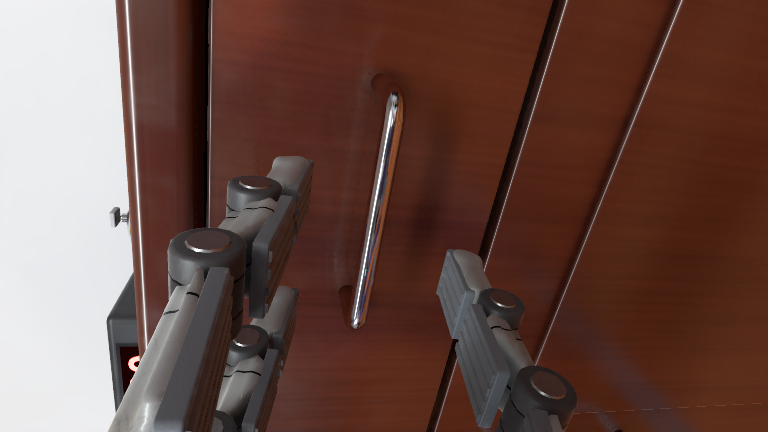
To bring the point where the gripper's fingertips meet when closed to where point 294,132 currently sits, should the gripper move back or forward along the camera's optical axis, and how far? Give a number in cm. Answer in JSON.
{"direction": "forward", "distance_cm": 5.8}

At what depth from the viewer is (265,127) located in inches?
8.13

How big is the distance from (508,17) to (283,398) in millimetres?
258

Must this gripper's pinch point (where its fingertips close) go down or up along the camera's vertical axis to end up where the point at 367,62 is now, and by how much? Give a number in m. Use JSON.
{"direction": "up", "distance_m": 0.098}

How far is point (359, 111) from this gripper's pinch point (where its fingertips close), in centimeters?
9.8

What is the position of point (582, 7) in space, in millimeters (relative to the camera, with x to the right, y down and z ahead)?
(98, -102, 213)

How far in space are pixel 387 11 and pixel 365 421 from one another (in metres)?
0.262

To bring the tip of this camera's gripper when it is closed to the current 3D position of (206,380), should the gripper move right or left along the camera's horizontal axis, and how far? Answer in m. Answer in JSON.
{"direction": "left", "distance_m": 0.021}

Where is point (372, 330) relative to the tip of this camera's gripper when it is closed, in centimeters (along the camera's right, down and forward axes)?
(-0.4, 4.6, 12.1)

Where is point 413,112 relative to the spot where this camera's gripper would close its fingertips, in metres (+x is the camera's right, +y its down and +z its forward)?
(0.018, -0.078, 0.066)

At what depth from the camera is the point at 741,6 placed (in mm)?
225

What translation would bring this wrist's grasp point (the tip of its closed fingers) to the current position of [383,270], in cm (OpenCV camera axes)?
(0.3, 0.6, 10.3)

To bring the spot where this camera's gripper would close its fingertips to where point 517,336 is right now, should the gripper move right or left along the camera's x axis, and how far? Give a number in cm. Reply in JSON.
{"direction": "right", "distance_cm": 4.4}

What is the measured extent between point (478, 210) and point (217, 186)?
0.142m

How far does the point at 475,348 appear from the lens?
0.413 feet

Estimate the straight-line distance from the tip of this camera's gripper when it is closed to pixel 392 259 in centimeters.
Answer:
10.1

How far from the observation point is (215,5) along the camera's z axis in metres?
0.181

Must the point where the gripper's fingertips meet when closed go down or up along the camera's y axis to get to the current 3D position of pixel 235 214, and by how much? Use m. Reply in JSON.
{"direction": "up", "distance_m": 0.026}

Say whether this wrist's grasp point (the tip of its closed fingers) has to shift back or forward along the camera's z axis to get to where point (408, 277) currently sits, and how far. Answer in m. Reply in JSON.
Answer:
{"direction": "forward", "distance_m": 0.109}

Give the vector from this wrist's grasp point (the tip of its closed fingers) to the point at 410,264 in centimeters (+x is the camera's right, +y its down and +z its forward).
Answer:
(1.9, 0.3, 10.5)
